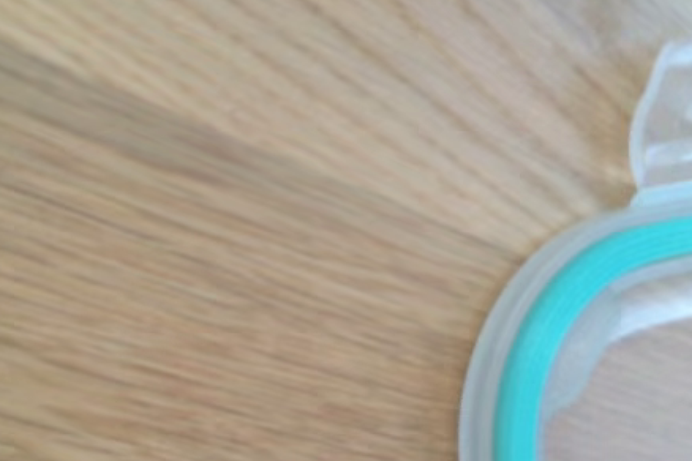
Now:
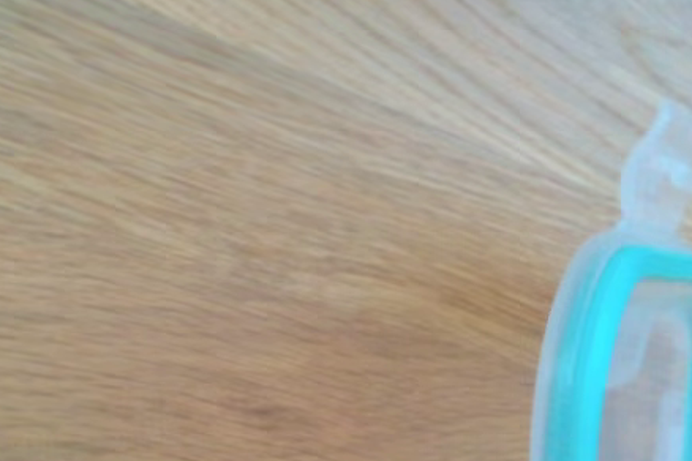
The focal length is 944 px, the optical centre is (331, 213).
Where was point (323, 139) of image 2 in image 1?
[378, 290]
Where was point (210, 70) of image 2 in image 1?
[212, 187]
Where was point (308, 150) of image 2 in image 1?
[357, 308]
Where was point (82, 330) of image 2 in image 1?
out of view
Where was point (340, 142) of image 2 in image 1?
[403, 293]
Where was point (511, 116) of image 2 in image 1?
hidden
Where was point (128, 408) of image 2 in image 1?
out of view
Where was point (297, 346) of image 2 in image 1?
out of view
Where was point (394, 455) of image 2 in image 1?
out of view
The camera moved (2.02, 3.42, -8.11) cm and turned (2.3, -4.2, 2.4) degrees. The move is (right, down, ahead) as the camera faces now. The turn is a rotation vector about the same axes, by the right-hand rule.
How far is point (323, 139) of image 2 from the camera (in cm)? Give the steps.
Same point in image 1: (378, 290)
Lens distortion: small
With the camera's turn undone = (378, 290) rotated by (-2.3, 4.2, -2.4) degrees = (452, 325)
Disparity in y = 325 − 139 = 186 px
Pixels from centre = 325 − 213 = 112 px
Depth = (focal length × move down − pixels from centre × move ahead) / disparity = (944 × 3.42 − 112 × (-8.11)) / 186 = (3228.48 − (-908.32)) / 186 = 4136.8 / 186 = 22.2 cm
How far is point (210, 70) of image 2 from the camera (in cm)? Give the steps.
Same point in image 1: (212, 187)
Lens distortion: small
With the camera's turn undone = (212, 187) rotated by (-2.3, 4.2, -2.4) degrees = (282, 228)
Disparity in y = 228 − 70 = 158 px
Pixels from centre = 228 − 213 = 15 px
Depth = (focal length × move down − pixels from centre × move ahead) / disparity = (944 × 3.42 − 15 × (-8.11)) / 158 = (3228.48 − (-121.65)) / 158 = 3350.13 / 158 = 21.2 cm
